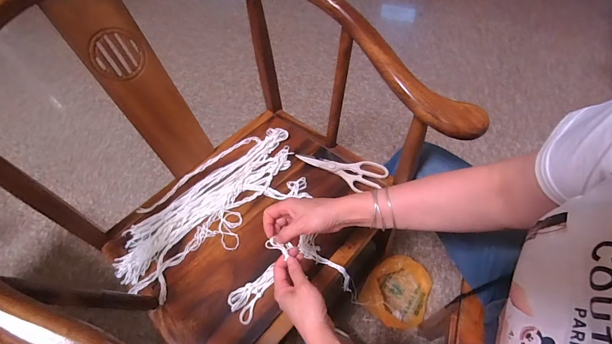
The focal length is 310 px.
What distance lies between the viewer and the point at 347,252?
59.7 centimetres

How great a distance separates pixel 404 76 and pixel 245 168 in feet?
1.307

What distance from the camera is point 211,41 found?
1851 millimetres

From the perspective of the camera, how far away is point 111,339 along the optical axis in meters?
0.305

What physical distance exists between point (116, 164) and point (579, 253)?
1.650 metres

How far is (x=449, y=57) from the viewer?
1542 mm

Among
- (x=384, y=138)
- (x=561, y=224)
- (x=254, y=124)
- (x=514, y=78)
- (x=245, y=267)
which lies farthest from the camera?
(x=514, y=78)

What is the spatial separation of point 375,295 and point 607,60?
1723mm

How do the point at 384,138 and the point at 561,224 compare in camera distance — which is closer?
the point at 561,224

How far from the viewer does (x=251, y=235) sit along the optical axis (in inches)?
24.84

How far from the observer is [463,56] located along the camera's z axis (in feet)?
5.066

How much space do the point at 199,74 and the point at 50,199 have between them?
1261 millimetres

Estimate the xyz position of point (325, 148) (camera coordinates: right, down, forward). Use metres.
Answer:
(0.047, -0.055, 0.754)

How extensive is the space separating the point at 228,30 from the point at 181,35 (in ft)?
0.920

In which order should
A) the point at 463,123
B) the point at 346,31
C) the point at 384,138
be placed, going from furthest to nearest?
the point at 384,138, the point at 346,31, the point at 463,123

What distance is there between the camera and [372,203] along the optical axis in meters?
0.441

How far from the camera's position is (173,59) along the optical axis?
5.582 ft

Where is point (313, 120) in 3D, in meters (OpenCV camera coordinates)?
(0.032, -0.232, 1.418)

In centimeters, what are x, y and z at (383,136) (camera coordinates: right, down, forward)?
(32.4, -15.1, 132.3)

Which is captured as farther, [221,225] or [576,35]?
[576,35]

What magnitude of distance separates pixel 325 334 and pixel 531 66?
1682 millimetres

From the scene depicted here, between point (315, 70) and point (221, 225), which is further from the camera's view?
point (315, 70)

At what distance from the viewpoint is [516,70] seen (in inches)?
58.71
